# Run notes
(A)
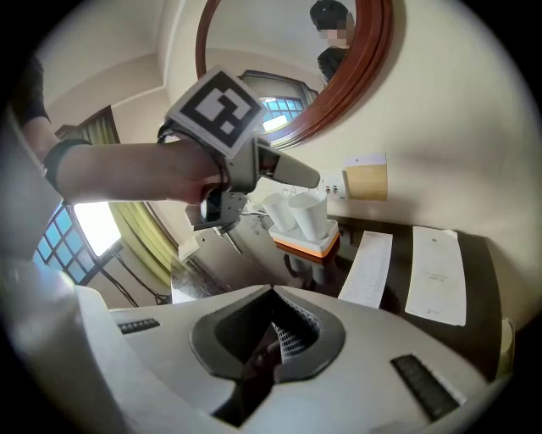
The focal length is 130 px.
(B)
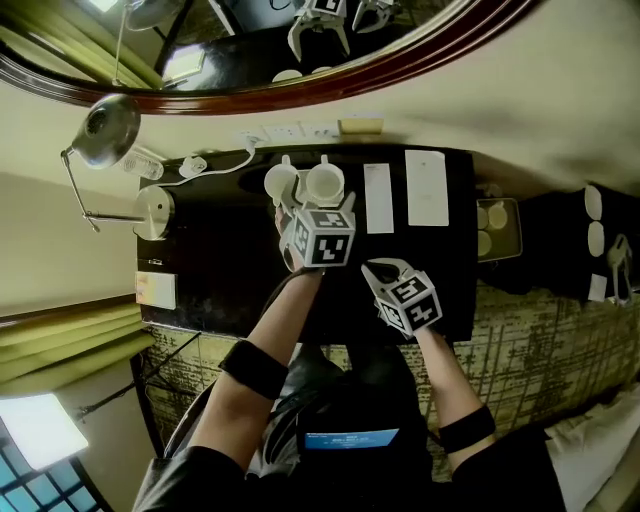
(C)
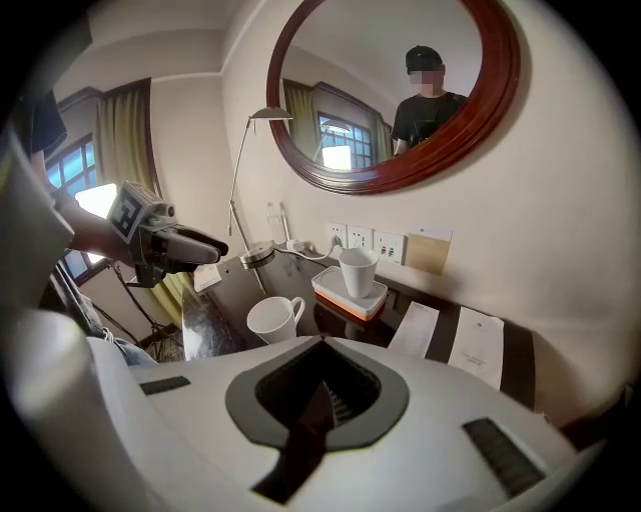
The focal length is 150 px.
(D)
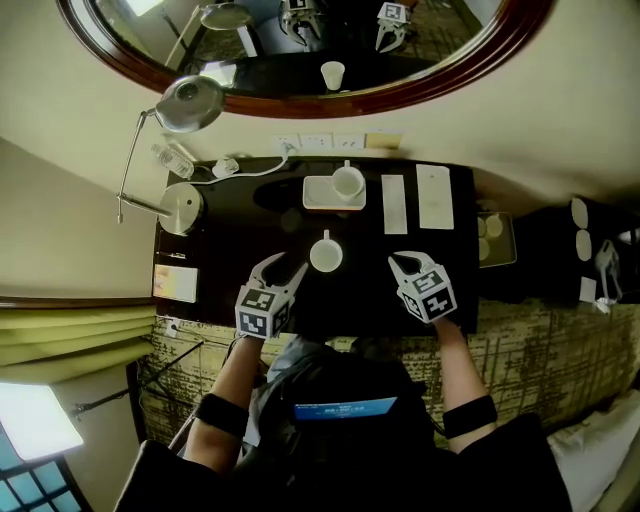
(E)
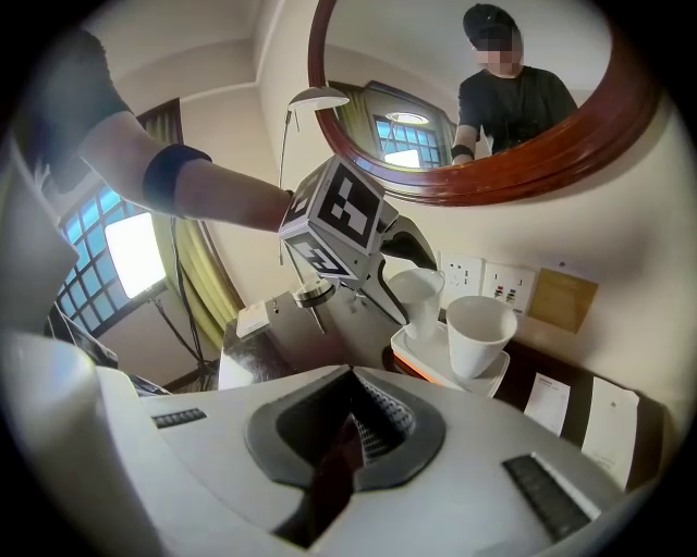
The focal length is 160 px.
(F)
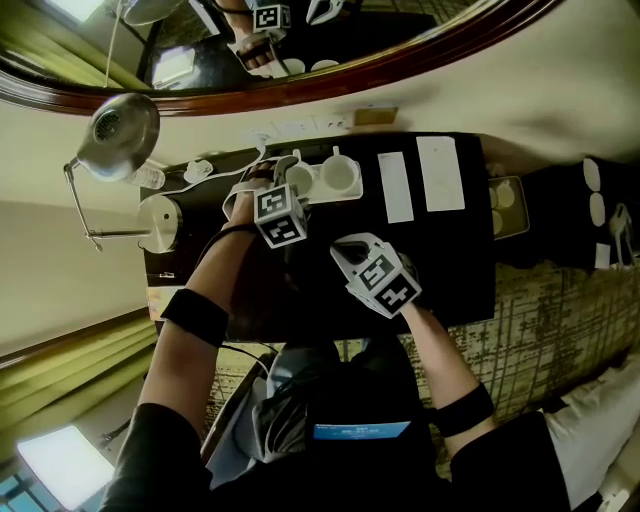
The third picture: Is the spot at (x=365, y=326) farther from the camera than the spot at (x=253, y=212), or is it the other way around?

spot at (x=253, y=212)

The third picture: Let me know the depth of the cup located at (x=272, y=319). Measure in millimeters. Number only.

282

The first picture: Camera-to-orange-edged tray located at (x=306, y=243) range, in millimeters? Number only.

286

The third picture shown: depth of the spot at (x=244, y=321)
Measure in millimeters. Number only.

353

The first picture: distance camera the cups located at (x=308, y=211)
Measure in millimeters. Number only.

234

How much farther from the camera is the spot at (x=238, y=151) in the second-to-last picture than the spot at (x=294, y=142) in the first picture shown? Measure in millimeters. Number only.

464

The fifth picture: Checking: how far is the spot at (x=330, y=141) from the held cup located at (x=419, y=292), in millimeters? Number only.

510

